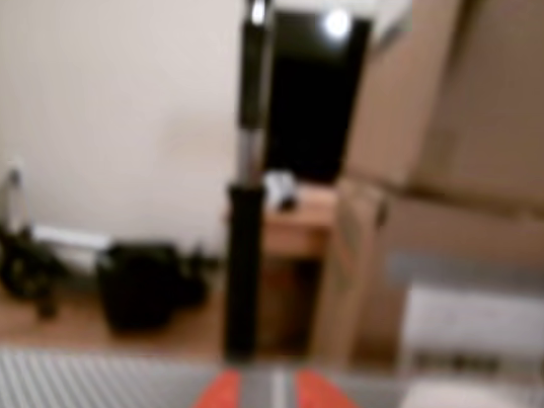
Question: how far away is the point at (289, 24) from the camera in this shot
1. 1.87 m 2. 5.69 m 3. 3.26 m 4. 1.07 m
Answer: 4

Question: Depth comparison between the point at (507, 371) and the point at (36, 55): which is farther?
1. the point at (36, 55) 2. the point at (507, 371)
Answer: 1

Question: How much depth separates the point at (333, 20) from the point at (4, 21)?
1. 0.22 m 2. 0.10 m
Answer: 1

